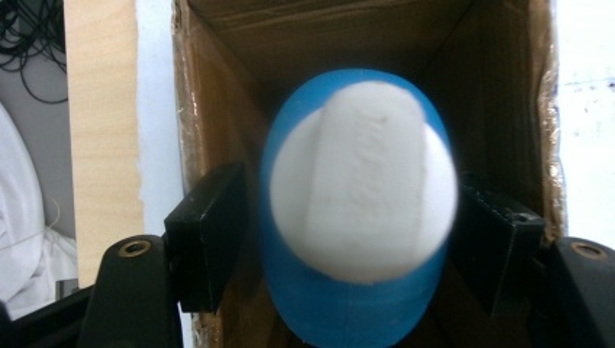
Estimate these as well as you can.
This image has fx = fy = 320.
[request] From the camera's point of view, is the surface at <483, 134> more than 19 cm away?
[1] No [2] Yes
[reply] [1] No
[request] Say the depth of the box at pixel <499, 94>.
[1] 9.7 cm [2] 6.7 cm [3] 4.6 cm [4] 3.2 cm
[reply] [1] 9.7 cm
[request] Can you tell how far the surface at <41, 31> is from the camera?
[1] 99.2 cm [2] 149.8 cm
[reply] [1] 99.2 cm
[request] Determine the additional camera distance of the surface at <176, 151> over the surface at <208, 42>.
[1] 17.3 cm [2] 25.6 cm
[reply] [1] 17.3 cm
[request] depth of the surface at <108, 241>
[1] 48.0 cm [2] 29.0 cm [3] 79.4 cm [4] 17.6 cm
[reply] [2] 29.0 cm
[request] distance from the surface at <176, 151> to the box at pixel <499, 94>?
[1] 74.5 cm [2] 24.8 cm [3] 42.9 cm
[reply] [2] 24.8 cm
[request] If I drew a straight line from the surface at <483, 134> to the surface at <41, 31>, how long would it be?
[1] 19.8 cm [2] 70.8 cm [3] 37.4 cm [4] 134.0 cm
[reply] [4] 134.0 cm
[request] Tell me the distance from the viewpoint to the surface at <289, 44>.
[1] 10.0 cm [2] 33.4 cm [3] 5.5 cm [4] 18.3 cm
[reply] [1] 10.0 cm
